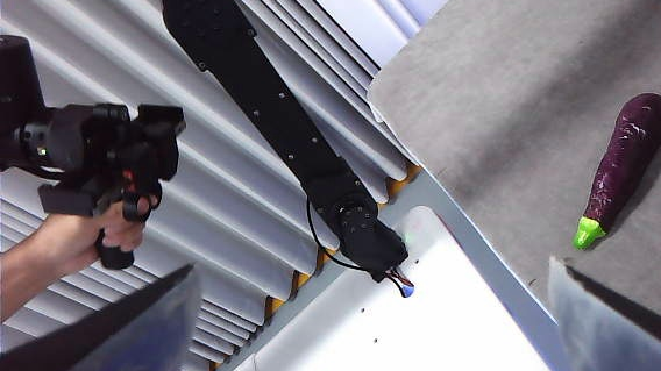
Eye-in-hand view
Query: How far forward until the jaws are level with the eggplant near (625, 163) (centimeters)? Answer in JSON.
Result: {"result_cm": 34.7}
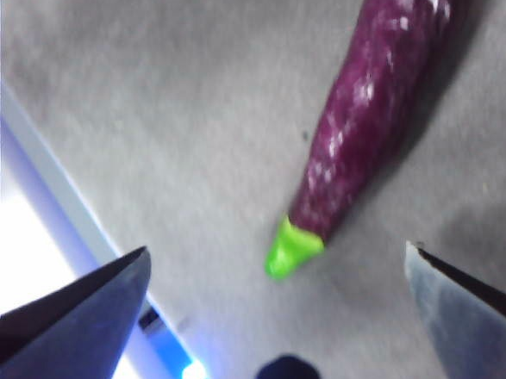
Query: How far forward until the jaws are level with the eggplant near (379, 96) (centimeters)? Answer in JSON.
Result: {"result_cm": 3.2}
